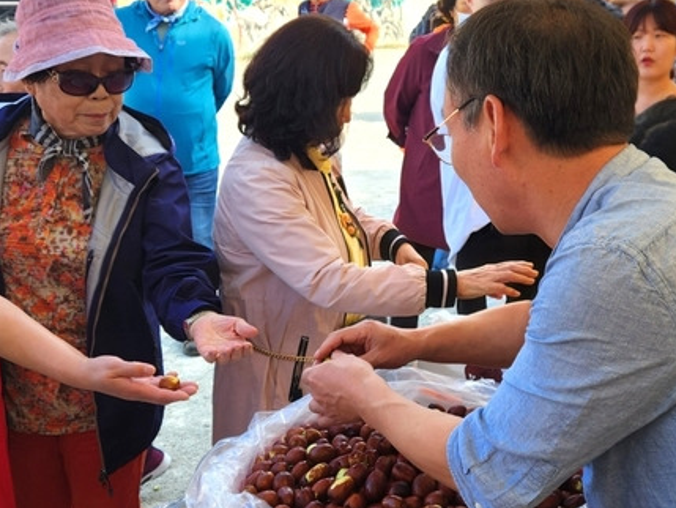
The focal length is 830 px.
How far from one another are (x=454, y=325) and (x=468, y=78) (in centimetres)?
73

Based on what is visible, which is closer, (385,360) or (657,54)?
(385,360)

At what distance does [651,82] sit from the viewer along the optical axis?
361 cm

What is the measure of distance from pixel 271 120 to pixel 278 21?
14.2 metres

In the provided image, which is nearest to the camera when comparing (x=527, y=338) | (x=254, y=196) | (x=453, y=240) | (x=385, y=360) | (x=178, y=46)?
(x=527, y=338)

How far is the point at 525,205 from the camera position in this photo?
3.79 feet

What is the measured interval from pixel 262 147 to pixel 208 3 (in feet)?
41.4

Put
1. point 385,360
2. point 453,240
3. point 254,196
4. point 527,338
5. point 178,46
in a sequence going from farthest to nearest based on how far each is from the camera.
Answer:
point 178,46, point 453,240, point 254,196, point 385,360, point 527,338

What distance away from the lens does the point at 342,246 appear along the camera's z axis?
7.31ft

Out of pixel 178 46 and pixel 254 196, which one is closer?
pixel 254 196

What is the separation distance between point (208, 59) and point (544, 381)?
11.9 feet

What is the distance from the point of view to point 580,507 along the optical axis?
4.42 ft

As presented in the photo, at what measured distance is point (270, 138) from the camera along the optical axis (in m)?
2.12

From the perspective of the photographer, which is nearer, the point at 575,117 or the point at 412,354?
the point at 575,117

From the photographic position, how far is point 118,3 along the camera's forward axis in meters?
9.80

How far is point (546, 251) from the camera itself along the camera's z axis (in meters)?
3.07

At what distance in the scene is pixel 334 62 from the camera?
2.09 meters

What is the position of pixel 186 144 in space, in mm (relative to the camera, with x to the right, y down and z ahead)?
(-788, -571, 4275)

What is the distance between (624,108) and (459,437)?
49 centimetres

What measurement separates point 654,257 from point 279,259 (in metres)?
1.22

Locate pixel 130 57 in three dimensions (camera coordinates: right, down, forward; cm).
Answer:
(-46, -43, 181)

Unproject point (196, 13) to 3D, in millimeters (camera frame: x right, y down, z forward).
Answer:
(-744, -1260, 4316)

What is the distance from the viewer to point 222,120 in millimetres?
11028
